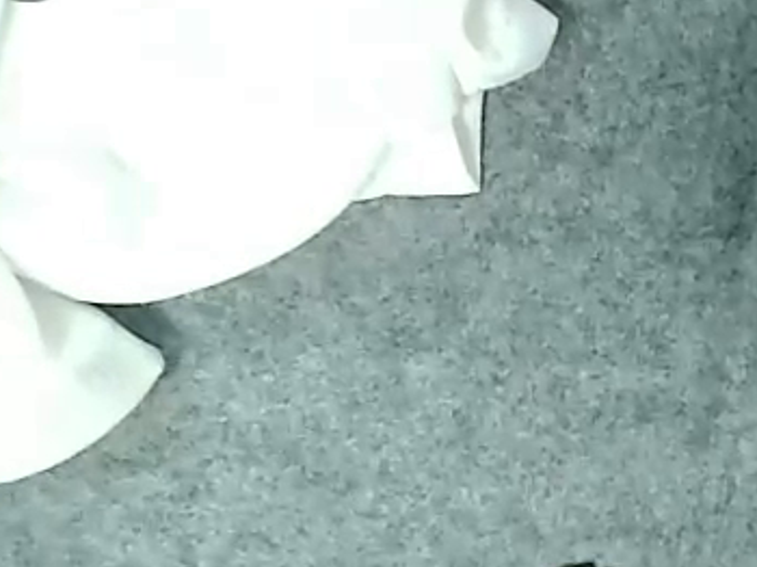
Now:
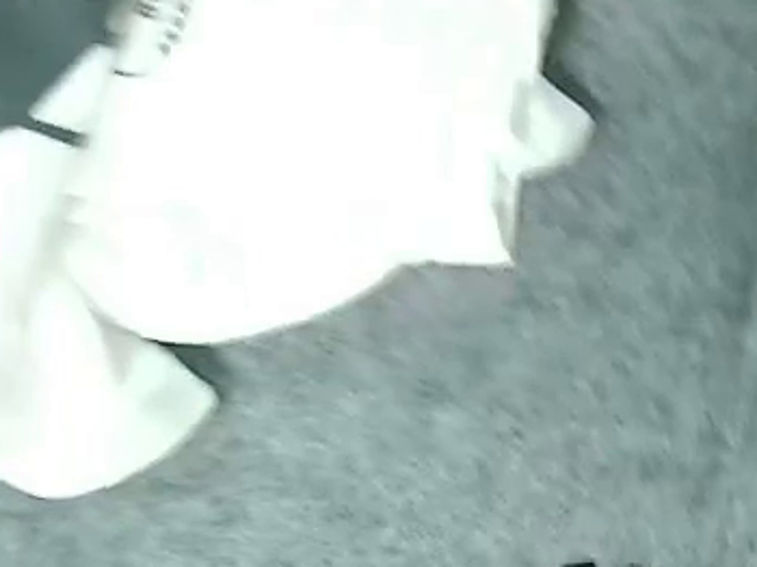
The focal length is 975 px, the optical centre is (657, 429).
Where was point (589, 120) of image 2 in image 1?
[555, 22]
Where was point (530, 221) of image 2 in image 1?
[497, 142]
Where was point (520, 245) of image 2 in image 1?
[485, 170]
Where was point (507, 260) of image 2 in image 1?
[473, 188]
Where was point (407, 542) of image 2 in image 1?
[387, 504]
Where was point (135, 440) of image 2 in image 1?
[77, 414]
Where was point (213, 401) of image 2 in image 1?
[160, 366]
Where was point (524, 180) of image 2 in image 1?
[485, 95]
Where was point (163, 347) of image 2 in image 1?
[100, 309]
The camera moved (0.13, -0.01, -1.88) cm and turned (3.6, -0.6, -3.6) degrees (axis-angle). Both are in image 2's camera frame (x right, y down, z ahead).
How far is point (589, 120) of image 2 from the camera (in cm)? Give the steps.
Match in image 1: (555, 22)
Lens distortion: small
Corrected for the turn = (555, 22) rotated by (-3.6, 0.6, 3.6) degrees = (591, 87)
Parallax in y = 87 - 120 = -33 px
Pixels from centre = 87 - 429 = -342 px
Depth = (focal length × move down - pixels from centre × move ahead) / parallax = (975 × (-0.01) - (-342) × (-1.88)) / (-33) = (-9.75 - 642.96) / (-33) = -652.71 / (-33) = 19.8 cm
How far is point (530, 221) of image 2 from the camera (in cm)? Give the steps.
Match in image 1: (497, 142)
Lens distortion: small
Corrected for the turn = (497, 142) rotated by (-3.6, 0.6, 3.6) degrees = (526, 199)
Parallax in y = 199 - 221 = -22 px
Pixels from centre = 199 - 429 = -230 px
Depth = (focal length × move down - pixels from centre × move ahead) / parallax = (975 × (-0.01) - (-230) × (-1.88)) / (-22) = (-9.75 - 432.4) / (-22) = -442.15 / (-22) = 20.1 cm
